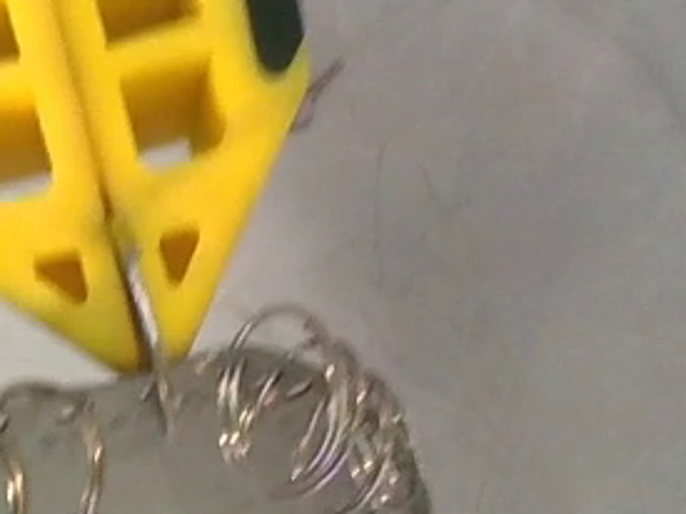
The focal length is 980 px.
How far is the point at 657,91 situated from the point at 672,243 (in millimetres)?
73

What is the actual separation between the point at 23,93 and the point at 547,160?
0.960 ft

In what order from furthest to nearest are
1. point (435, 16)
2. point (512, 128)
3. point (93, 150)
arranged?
point (435, 16)
point (512, 128)
point (93, 150)

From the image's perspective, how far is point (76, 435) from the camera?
4.16 inches

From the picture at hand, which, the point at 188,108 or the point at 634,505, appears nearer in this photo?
the point at 188,108

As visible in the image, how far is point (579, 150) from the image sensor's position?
0.37 meters

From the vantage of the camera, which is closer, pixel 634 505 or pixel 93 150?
pixel 93 150

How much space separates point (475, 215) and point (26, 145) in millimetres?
260

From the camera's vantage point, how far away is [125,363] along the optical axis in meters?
0.10

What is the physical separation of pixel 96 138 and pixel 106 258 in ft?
0.04

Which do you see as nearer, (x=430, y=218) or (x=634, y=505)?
(x=634, y=505)

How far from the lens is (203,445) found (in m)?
0.11

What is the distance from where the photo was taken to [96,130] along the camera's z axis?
9.8 cm

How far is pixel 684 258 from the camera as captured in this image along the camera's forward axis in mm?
349

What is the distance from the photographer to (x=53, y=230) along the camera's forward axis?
9.9 cm

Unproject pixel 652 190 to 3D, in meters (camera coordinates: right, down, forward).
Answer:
(0.110, -0.024, 0.364)

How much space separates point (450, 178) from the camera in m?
0.36

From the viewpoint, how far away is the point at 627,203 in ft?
1.18

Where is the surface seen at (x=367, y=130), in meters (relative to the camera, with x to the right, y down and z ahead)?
(0.009, -0.047, 0.365)

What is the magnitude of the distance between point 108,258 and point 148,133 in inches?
0.64

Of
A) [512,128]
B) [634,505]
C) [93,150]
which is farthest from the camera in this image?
[512,128]

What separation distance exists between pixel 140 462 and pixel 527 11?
1.119 feet

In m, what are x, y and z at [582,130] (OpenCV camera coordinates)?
(0.089, -0.047, 0.377)
